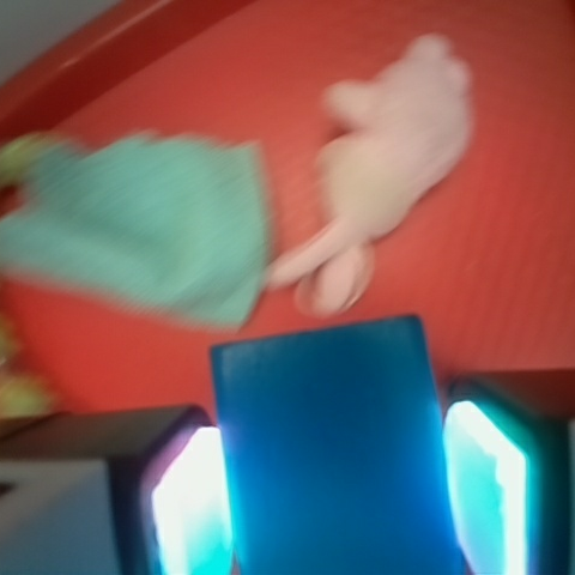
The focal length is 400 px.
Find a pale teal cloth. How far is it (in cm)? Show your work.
Location: (146, 222)
Endpoints: (13, 212), (267, 239)
Apparent size = √((267 - 13)² + (239 - 212)²) = 255 px
Actual size ≈ 8.4 cm
Depth = focal length × actual size / apparent size = 400 × 8.4 / 255 = 13.2 cm
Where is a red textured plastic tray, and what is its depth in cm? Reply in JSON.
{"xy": [554, 256], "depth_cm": 16.3}
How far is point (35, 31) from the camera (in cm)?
13.3
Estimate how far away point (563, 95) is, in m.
0.156
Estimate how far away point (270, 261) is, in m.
0.149
